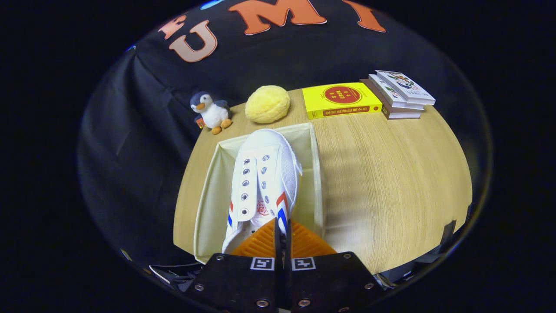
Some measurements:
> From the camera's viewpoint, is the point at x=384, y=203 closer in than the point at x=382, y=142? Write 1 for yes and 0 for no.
1
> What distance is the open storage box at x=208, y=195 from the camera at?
The distance between the lens and the open storage box at x=208, y=195 is 22.6 cm.
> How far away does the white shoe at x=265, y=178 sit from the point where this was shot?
The distance between the lens and the white shoe at x=265, y=178 is 15.7 cm.
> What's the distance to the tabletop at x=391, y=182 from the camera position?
By my estimate, the tabletop at x=391, y=182 is 26.2 cm from the camera.
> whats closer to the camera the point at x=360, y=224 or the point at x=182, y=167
Checking the point at x=360, y=224 against the point at x=182, y=167, the one with less depth is the point at x=360, y=224.
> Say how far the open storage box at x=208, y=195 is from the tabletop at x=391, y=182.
The real-world distance between the open storage box at x=208, y=195 and the tabletop at x=391, y=182 is approximately 39.0 cm.
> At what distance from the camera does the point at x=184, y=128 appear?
The camera is separated from the point at x=184, y=128 by 85.4 cm.
